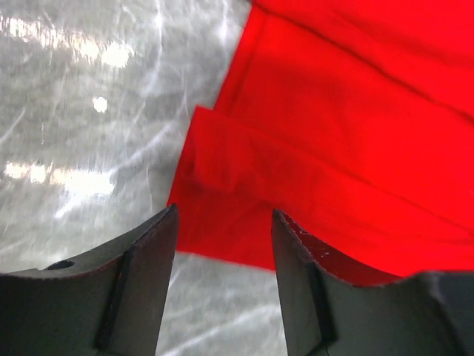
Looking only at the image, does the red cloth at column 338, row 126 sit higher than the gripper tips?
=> Yes.
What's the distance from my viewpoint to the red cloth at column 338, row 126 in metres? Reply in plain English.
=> Measured from the camera, the red cloth at column 338, row 126 is 0.177 metres away.
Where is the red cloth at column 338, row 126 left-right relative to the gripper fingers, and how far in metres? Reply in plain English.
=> The lateral offset of the red cloth at column 338, row 126 from the gripper fingertips is 0.068 metres to the right.
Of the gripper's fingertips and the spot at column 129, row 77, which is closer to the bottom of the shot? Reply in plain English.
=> The gripper's fingertips are closer to the bottom edge than the spot at column 129, row 77.
